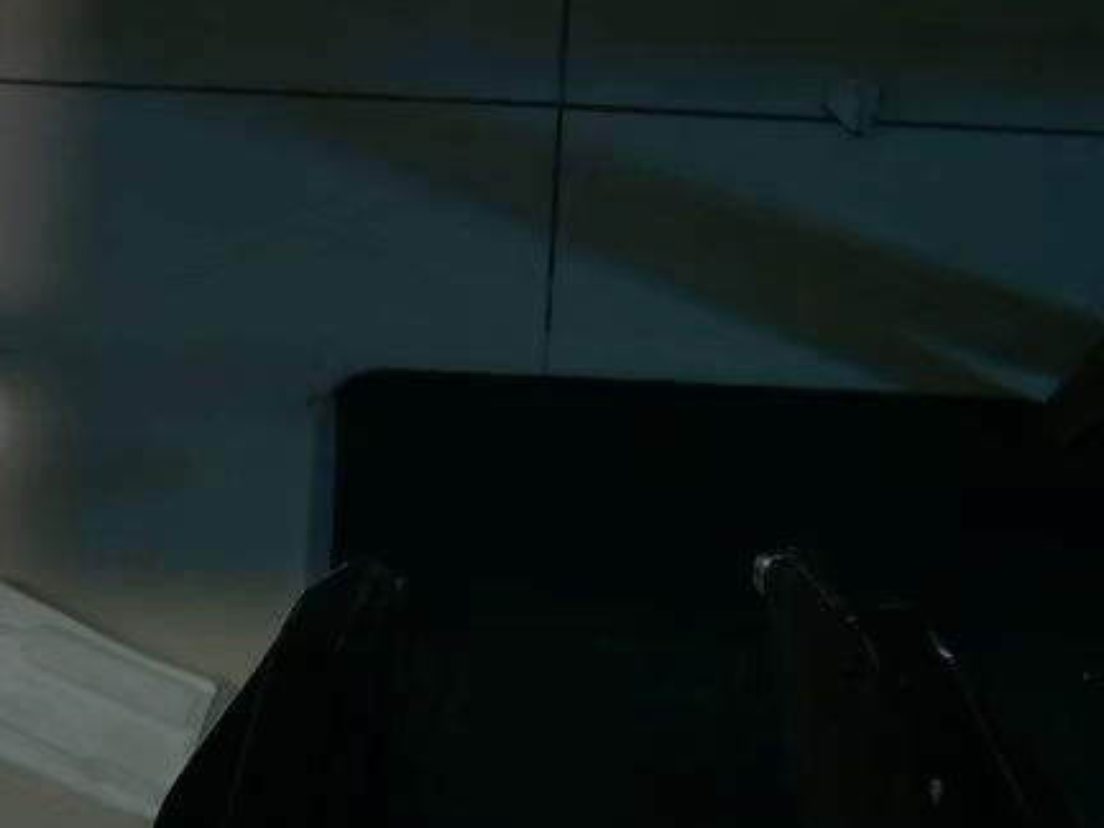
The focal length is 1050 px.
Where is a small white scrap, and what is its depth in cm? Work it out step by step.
Pixel: (37, 688)
Endpoints: (32, 770), (98, 631)
Apparent span = sqrt((98 - 32)^2 + (770 - 631)^2) = 154 px
Real span: about 10.0 cm
Distance = focal length * real span / apparent span = 1050 * 10.0 / 154 = 68.2 cm
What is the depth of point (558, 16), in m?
0.76
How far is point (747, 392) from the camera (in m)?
0.71
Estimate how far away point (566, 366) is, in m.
0.72
